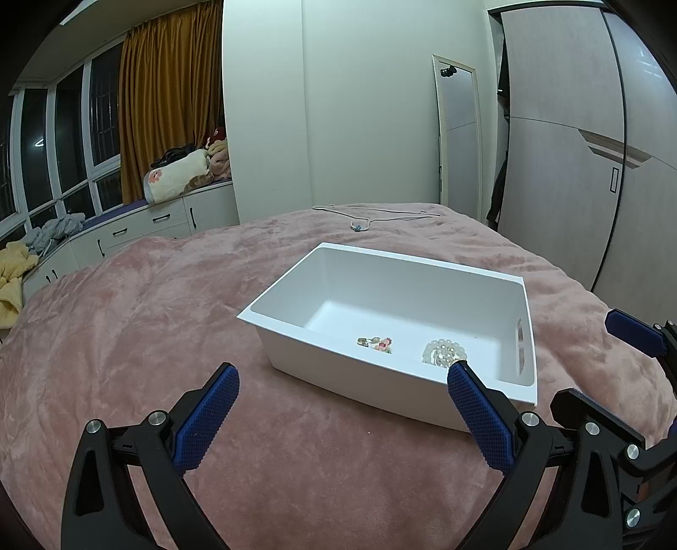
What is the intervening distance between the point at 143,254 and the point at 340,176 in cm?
104.5

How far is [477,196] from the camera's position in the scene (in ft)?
5.16

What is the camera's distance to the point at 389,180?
4.520 feet

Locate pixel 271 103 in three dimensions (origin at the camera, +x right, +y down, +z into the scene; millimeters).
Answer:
(-323, -868, 934)

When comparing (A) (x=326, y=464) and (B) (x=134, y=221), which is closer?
(A) (x=326, y=464)

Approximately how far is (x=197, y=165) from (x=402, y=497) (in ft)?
5.45

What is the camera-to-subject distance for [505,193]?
59.92 inches

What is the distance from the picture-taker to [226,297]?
430 mm

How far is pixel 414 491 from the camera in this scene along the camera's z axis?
177 millimetres

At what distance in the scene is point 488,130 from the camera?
137.0 cm

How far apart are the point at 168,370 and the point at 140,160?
2011 mm

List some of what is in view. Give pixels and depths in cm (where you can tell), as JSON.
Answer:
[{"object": "mirror", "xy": [459, 140]}, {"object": "white bead bracelet", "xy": [443, 351]}, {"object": "pink bedspread", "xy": [148, 317], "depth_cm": 35.3}, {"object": "small blue pendant", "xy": [359, 227], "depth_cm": 60.8}, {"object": "wardrobe", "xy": [584, 161]}, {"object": "white plastic bin", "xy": [526, 339], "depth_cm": 20.6}]

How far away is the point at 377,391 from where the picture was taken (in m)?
0.23

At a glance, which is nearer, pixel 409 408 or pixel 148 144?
pixel 409 408

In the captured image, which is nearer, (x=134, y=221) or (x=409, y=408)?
(x=409, y=408)

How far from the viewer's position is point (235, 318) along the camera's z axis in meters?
0.38

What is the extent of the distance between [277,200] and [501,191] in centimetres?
156.7

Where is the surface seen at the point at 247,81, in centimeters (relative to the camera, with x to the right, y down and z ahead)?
(-42.5, -96.1, 83.4)
